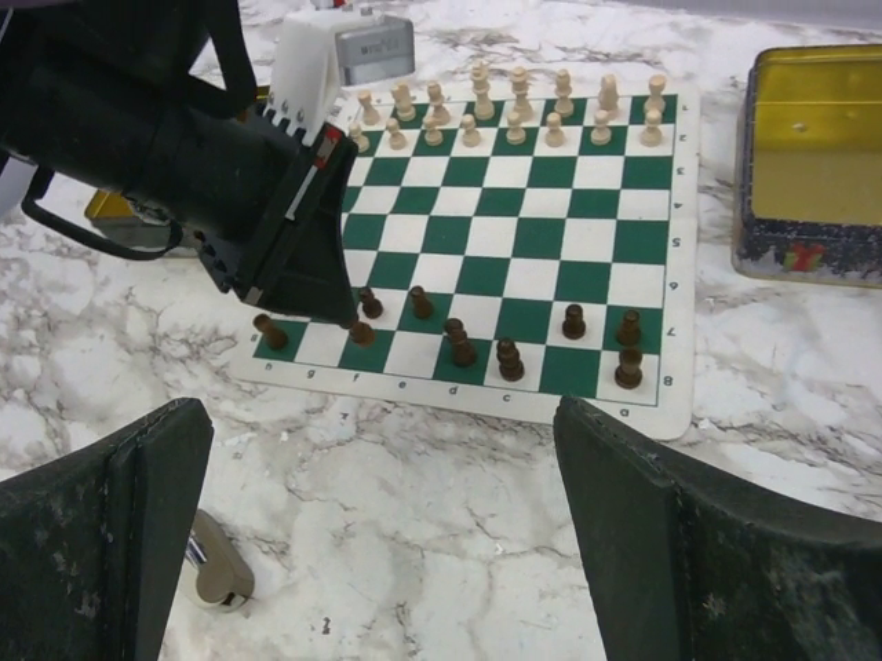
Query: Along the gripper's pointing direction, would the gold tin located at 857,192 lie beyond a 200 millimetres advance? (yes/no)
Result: yes
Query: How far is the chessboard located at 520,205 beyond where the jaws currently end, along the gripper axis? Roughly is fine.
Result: approx. 311 millimetres
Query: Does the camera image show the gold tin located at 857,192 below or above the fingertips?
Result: above
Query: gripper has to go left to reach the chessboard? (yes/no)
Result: no
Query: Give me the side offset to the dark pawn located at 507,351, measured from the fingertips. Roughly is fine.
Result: 74 millimetres right
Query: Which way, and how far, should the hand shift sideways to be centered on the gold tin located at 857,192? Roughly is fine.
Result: 329 millimetres right
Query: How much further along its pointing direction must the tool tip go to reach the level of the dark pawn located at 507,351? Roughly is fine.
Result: approx. 157 millimetres
